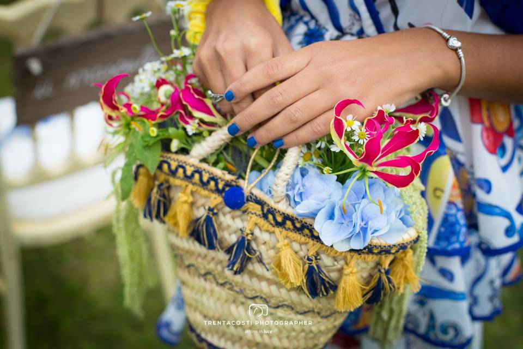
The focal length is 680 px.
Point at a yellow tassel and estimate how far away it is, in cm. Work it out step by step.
Pixel: (287, 264)
Edge pixels: (279, 232), (293, 287)
Apparent size = sqrt((293 - 279)**2 + (287 - 232)**2) = 57 px
Physical size ~ 4.4 cm
Distance = focal length * physical size / apparent size = 680 * 4.4 / 57 = 52.5 cm
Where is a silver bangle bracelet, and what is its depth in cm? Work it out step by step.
Pixel: (458, 50)
Edge pixels: (447, 32), (449, 103)
Apparent size = sqrt((449 - 447)**2 + (103 - 32)**2) = 71 px
Physical size ~ 5.7 cm
Distance = focal length * physical size / apparent size = 680 * 5.7 / 71 = 54.6 cm
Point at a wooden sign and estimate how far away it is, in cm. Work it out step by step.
Pixel: (81, 67)
Edge pixels: (14, 96), (171, 26)
Apparent size = sqrt((171 - 14)**2 + (96 - 26)**2) = 172 px
Physical size ~ 24.7 cm
Distance = focal length * physical size / apparent size = 680 * 24.7 / 172 = 97.7 cm
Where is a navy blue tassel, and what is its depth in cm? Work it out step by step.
Pixel: (242, 253)
Edge pixels: (233, 274), (251, 231)
Apparent size = sqrt((251 - 233)**2 + (274 - 231)**2) = 47 px
Physical size ~ 3.6 cm
Distance = focal length * physical size / apparent size = 680 * 3.6 / 47 = 52.1 cm
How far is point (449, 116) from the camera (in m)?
0.603
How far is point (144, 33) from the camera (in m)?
1.020
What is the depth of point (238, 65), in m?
0.533
